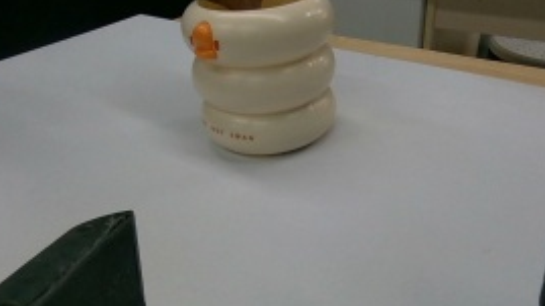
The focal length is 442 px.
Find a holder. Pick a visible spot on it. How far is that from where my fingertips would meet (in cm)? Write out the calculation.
Where the fingertips would meet: pixel (336, 226), depth: about 11.2 cm
Holder: pixel (264, 68), depth: about 28.1 cm
Ahead = object depth - fingertip depth = 28.1 - 11.2 = 16.9 cm
Right of the fingertips: about -3.2 cm
Down from the fingertips: about -9.1 cm
Straight-line distance = sqrt(ahead^2 + right^2 + down^2) = sqrt(16.9^2 + (-3.2)^2 + (-9.1)^2) = 19.5 cm
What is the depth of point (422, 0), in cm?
140.9
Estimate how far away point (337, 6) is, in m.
1.603
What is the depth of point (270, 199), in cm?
27.9
